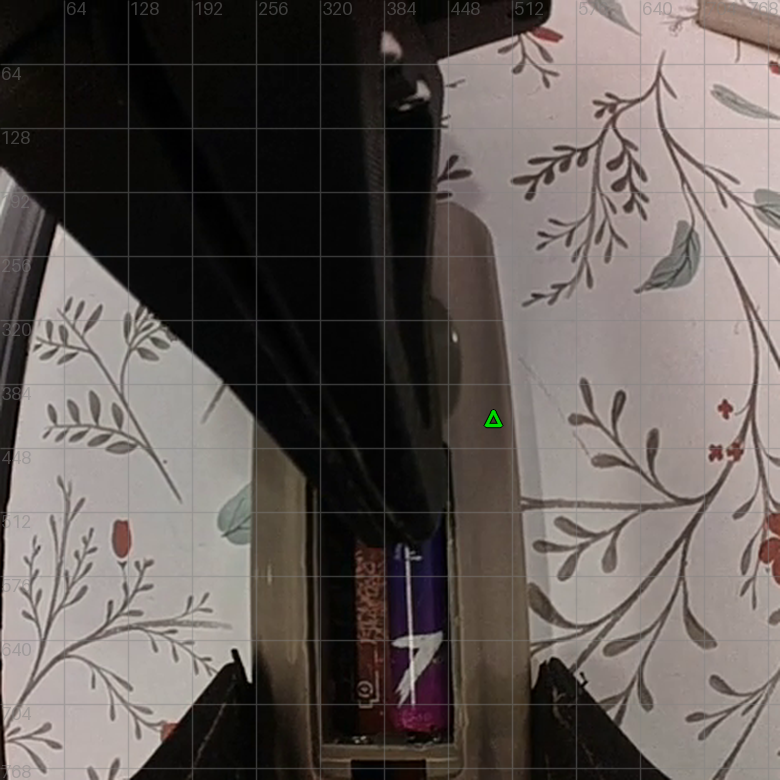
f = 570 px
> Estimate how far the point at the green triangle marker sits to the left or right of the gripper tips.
0.017 metres to the right
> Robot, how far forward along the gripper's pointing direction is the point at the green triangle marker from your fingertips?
0.025 metres
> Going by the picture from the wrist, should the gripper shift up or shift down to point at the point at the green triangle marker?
up
